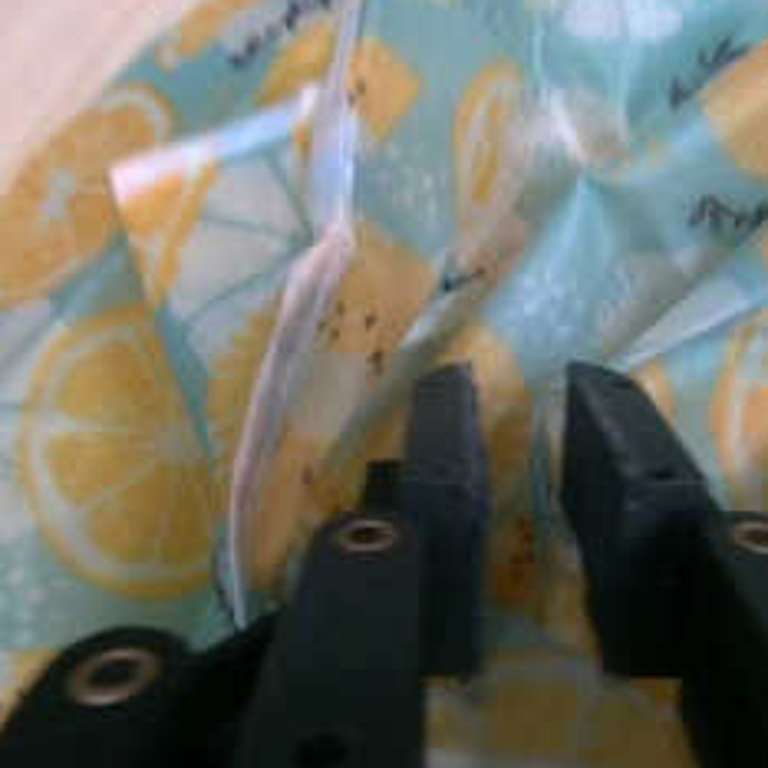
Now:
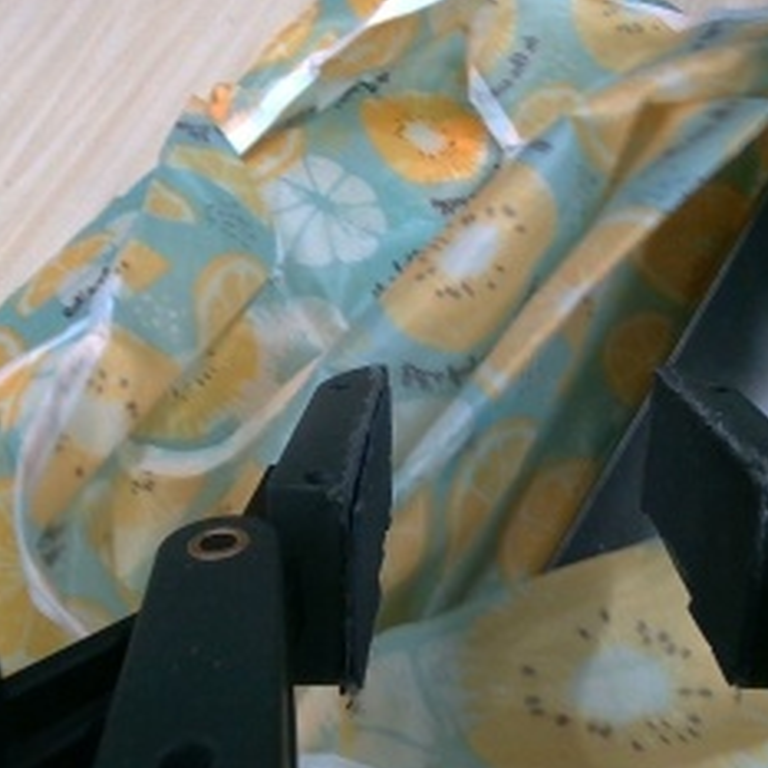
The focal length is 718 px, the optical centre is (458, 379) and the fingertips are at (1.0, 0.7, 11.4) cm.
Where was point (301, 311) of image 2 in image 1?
[563, 108]
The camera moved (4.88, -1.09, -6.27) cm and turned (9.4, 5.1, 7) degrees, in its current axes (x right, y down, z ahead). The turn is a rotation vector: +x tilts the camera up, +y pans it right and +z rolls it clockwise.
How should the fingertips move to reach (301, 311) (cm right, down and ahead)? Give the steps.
Same point in image 1: (563, 108)
Lens distortion: small
Without the rotation = (563, 108) rotated by (-9.4, -5.1, -7) degrees = (470, 231)
Shift in x = 470 - 301 = 169 px
Pixels from centre = 470 - 458 = 12 px
Depth = (focal length * move right - pixels from centre * move ahead) / shift = (718 * 4.88 - 12 * (-6.27)) / 169 = (3503.84 - (-75.24)) / 169 = 3579.08 / 169 = 21.2 cm
Right of the camera = (x - centre x) * depth / focal length = (301 - 458) * 21.2 / 718 = -4.6 cm
Down from the camera = (y - centre y) * depth / focal length = (311 - 379) * 21.2 / 718 = -2.0 cm
From the fingertips = (right, down, depth) - fingertips = (-4.6, -2.0, 21.2) - (1.0, 0.7, 11.4) = (-5.6, -2.7, 9.8) cm
Between the fingers? no
